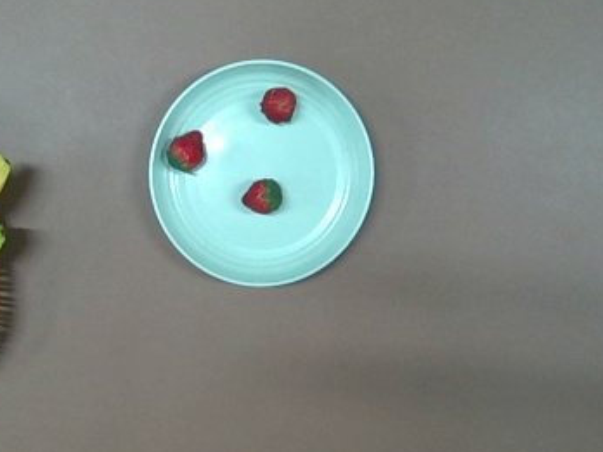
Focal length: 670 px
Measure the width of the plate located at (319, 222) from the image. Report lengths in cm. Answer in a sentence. I'd say 20.1 cm.
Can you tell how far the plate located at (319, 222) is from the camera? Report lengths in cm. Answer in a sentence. It's about 61.9 cm away.
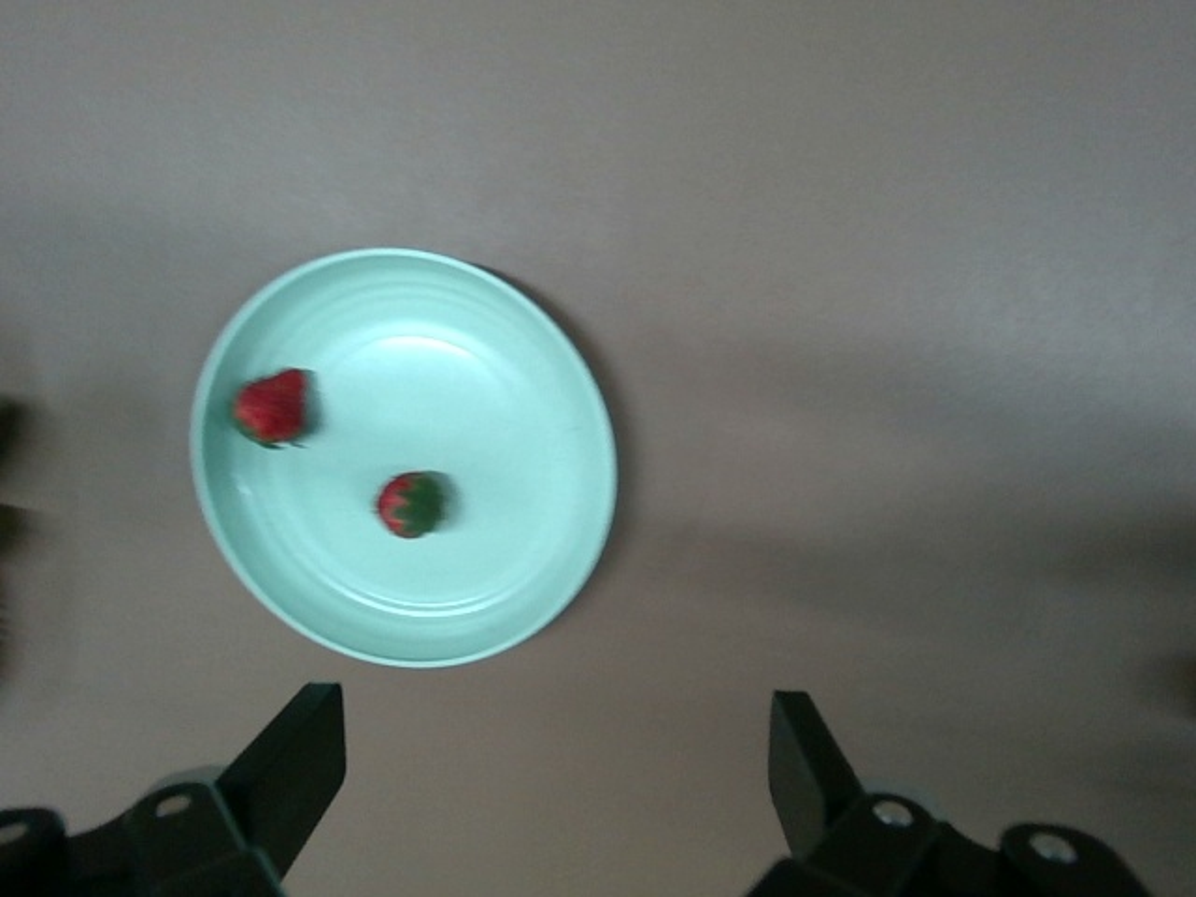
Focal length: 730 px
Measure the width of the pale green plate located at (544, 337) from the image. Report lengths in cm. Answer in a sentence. I'd say 20.0 cm.
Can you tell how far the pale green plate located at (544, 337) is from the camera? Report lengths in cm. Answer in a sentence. It's about 32.1 cm away.
